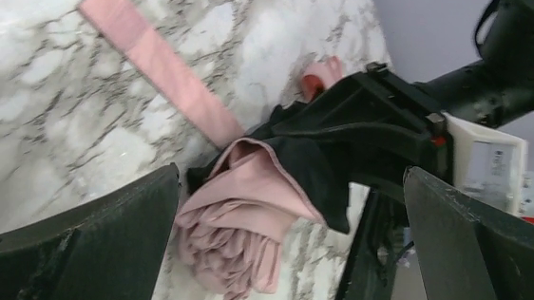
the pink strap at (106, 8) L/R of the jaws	left
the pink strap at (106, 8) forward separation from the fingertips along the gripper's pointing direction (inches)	4
